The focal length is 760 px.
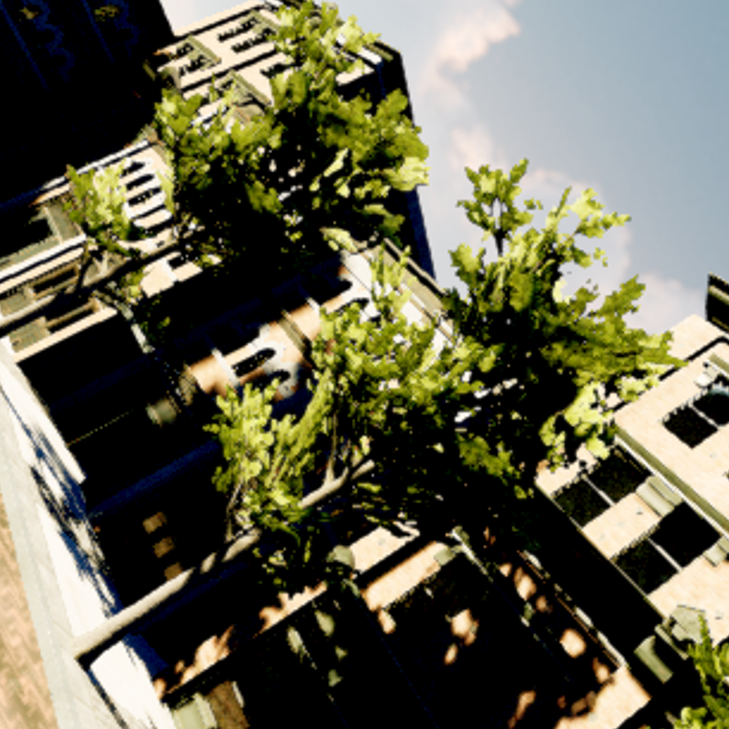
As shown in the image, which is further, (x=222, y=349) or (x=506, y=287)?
(x=222, y=349)

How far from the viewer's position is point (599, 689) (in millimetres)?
12541

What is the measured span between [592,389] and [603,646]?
521 cm

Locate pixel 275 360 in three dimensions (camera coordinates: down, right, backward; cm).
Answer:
(-10, -212, -1936)

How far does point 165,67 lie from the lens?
29.5 metres

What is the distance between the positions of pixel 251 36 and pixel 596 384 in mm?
26758

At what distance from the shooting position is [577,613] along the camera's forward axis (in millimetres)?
13556

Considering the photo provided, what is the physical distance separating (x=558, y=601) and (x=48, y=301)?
1177 cm

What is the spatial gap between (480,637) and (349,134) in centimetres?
1023

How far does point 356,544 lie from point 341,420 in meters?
3.69

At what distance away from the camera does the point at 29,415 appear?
17.3 m

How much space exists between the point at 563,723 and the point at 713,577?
3830mm

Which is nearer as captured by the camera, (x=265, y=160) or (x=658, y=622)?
(x=658, y=622)

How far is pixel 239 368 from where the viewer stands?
19770 mm

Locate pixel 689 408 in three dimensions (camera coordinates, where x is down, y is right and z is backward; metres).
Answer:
(0.97, 7.22, -16.20)

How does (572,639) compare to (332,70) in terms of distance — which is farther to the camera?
(332,70)

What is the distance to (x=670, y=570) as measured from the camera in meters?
13.9

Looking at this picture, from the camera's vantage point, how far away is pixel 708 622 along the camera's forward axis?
39.8 ft

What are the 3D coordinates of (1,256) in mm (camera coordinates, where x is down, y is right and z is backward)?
(-3320, -10869, -24199)

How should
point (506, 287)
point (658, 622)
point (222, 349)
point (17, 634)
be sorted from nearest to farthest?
point (17, 634)
point (506, 287)
point (658, 622)
point (222, 349)

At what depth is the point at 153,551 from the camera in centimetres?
1654

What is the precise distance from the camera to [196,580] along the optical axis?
11.8m

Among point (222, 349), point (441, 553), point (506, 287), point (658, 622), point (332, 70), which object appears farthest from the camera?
point (222, 349)
